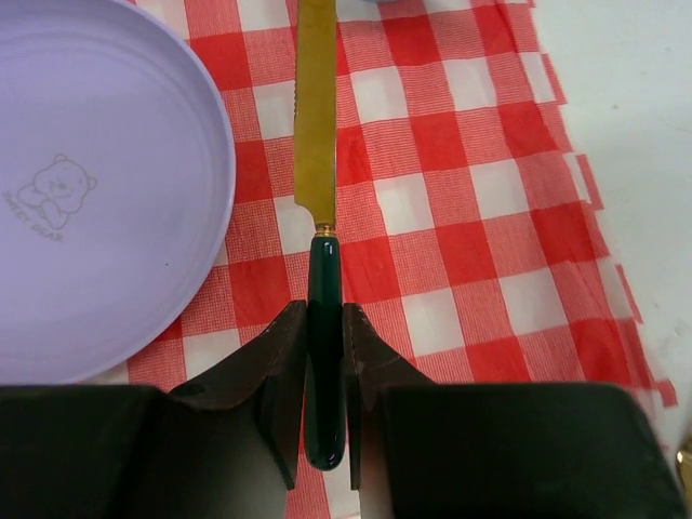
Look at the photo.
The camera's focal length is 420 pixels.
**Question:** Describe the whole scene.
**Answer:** A gripper holds a knife with a gold-coloured blade and a dark green handle above a red and white checked cloth. A light purple plate with a small bear drawing sits on the left, and a white surface shows on the right. Small parts of other objects are just visible at the top and right edges.

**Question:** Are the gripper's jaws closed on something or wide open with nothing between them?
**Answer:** The jaws are closed on something.

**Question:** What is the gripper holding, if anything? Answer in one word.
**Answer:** Knife

**Question:** Let me know the depth of the knife at (316, 195). Measure in cm. Answer in JSON.
**Answer:** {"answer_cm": 15.4}

**Question:** camera to point (263, 354) longer than camera to point (482, 125)? Answer in JSON.
**Answer:** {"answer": false}

**Question:** What's the camera's distance to point (220, 321), in cm? Answer in JSON.
**Answer:** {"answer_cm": 21.2}

